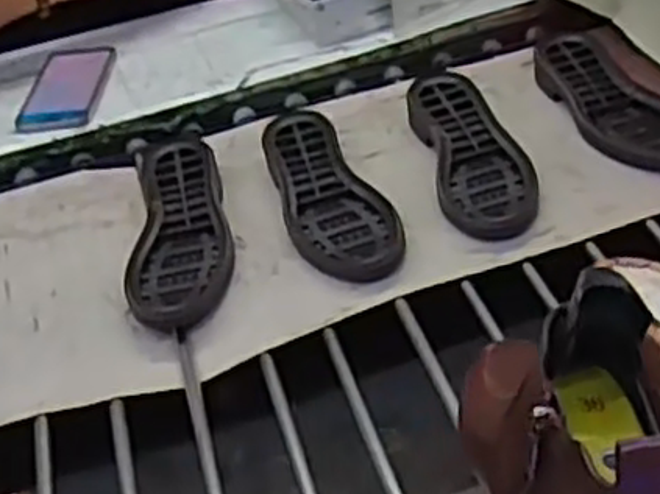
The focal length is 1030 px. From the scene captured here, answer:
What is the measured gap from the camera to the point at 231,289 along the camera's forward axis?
899mm

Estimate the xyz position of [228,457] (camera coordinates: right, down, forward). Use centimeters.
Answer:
(-9.5, 19.9, 97.9)

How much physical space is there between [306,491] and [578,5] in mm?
636

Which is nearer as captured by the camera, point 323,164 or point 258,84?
point 323,164

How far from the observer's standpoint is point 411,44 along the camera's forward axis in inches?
45.22

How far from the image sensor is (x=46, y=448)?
781 mm

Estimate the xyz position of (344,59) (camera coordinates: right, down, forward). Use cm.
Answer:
(1.6, -20.7, 114.0)

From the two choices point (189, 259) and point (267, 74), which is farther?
point (267, 74)

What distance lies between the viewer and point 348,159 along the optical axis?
1.026m

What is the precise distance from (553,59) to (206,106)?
37.1 centimetres

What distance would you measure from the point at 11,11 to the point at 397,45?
16.86 inches

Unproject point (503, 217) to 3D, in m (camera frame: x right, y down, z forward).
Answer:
(0.153, -0.026, 0.902)

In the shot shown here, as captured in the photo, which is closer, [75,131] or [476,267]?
[476,267]

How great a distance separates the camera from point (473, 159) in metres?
0.965

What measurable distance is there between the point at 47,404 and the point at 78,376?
0.112 ft

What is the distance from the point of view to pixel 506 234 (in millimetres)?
884

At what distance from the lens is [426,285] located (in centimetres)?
84.7

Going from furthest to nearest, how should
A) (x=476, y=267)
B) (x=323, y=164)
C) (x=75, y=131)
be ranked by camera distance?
(x=75, y=131) > (x=323, y=164) > (x=476, y=267)

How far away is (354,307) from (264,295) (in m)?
0.095

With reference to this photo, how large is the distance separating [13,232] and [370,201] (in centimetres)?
35.2

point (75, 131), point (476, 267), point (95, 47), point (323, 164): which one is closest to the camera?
point (476, 267)

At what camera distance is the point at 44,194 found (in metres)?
1.060

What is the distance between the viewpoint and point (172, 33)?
125.3 cm
